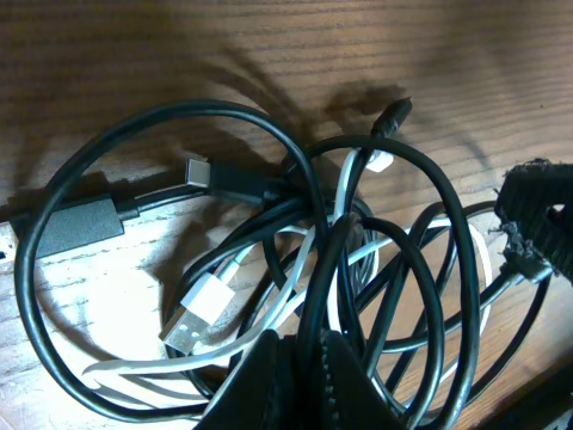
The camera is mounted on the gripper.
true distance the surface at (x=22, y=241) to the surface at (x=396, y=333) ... 18 cm.
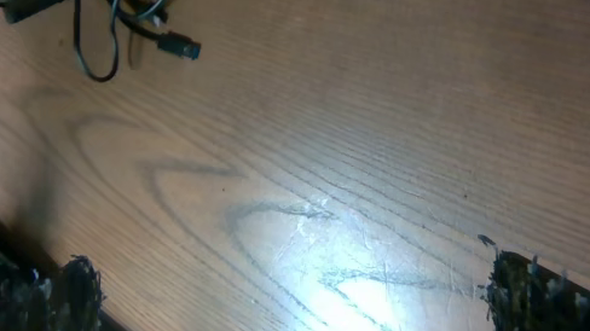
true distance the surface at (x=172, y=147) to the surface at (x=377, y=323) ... 22 cm.
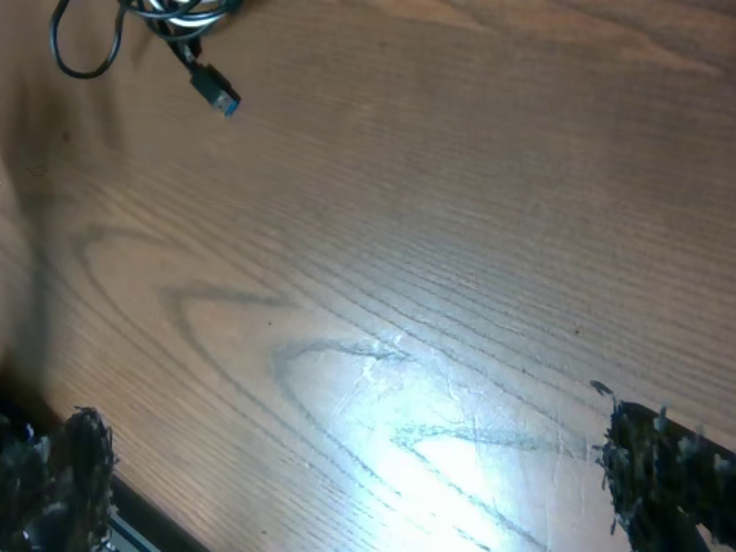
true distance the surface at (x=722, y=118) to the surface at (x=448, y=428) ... 20 cm.
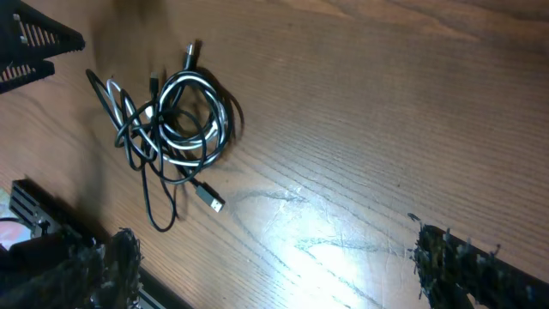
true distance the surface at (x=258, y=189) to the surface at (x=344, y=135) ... 11 cm.
